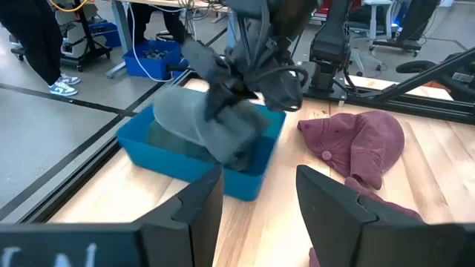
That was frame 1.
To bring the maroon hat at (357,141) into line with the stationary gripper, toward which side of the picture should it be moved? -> left
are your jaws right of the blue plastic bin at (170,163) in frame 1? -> yes
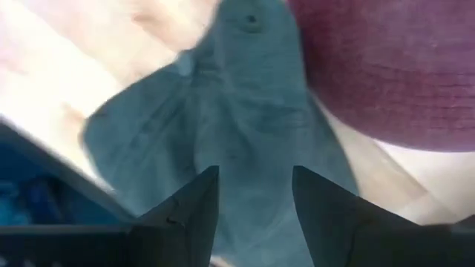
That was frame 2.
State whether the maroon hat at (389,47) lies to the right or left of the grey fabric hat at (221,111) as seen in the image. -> right
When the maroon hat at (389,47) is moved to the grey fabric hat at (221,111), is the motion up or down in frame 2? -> down
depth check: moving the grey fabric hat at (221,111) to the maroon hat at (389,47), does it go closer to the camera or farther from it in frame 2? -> closer
